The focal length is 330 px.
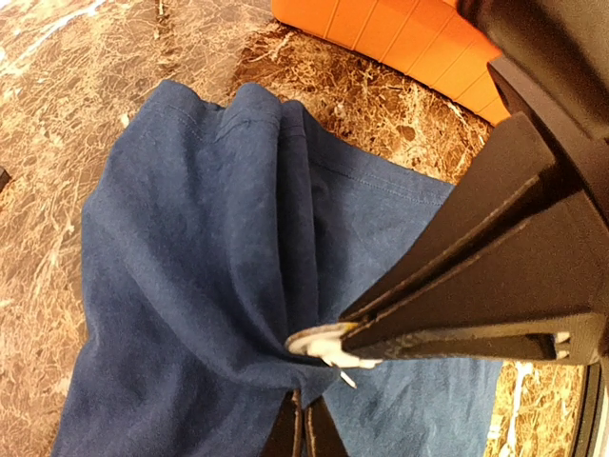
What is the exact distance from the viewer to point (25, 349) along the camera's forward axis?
0.12m

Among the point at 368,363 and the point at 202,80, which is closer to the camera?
the point at 368,363

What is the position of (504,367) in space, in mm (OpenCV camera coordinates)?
(145, 96, 182)

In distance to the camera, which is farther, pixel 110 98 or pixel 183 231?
pixel 110 98

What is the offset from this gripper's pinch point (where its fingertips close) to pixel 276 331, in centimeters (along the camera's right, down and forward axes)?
(-1.0, -1.3, 3.4)

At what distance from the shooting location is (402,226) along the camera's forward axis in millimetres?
197

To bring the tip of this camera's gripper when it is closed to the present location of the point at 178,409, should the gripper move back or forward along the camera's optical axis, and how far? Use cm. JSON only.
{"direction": "forward", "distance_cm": 2.6}

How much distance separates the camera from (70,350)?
5.17 inches

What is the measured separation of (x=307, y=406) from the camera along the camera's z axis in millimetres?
82

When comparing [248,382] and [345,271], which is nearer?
[248,382]

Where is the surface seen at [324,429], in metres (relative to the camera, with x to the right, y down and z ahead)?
(0.007, 0.048, 0.068)

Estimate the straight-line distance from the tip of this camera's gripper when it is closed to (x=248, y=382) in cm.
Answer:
3.8

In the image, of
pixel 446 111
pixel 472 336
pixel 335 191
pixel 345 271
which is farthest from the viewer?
pixel 446 111

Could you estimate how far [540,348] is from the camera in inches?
2.76

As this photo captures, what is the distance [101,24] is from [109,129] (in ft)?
0.44

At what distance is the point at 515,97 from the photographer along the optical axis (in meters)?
0.06

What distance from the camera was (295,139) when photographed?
185 millimetres

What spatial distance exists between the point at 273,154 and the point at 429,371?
5.62 inches

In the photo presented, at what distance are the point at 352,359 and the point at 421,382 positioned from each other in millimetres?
77

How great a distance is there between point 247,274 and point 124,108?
14.8cm

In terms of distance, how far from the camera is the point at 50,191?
0.515 ft

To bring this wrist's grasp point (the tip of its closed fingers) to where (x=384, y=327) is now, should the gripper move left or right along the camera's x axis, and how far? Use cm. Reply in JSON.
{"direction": "right", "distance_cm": 2.0}

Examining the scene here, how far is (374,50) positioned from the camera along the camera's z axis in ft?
0.79

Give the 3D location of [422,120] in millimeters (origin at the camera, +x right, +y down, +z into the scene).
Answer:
(104, -90, 246)

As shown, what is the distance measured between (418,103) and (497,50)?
85 mm

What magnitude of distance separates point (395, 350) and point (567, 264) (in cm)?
5.5

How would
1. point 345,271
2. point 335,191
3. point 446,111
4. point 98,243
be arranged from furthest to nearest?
point 446,111 → point 335,191 → point 345,271 → point 98,243
